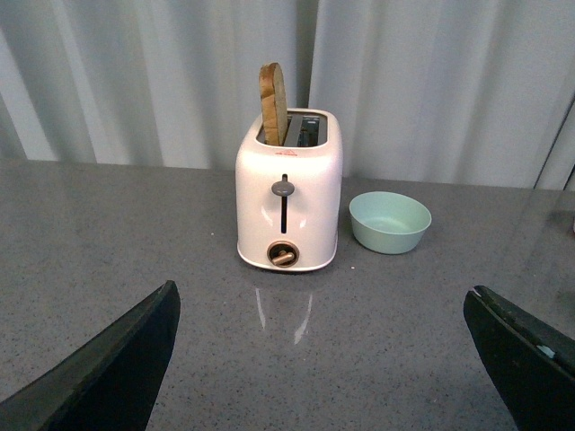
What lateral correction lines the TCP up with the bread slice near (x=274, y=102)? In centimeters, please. 2.3 cm left
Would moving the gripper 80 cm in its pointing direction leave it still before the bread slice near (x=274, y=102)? no
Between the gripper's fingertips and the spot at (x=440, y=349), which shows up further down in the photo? the spot at (x=440, y=349)
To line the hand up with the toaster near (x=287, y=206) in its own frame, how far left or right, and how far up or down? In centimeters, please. 0.7 cm left / 11.9 cm down
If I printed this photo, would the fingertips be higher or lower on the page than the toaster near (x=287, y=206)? lower
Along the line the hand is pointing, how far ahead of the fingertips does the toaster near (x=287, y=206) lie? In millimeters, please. about 280 mm
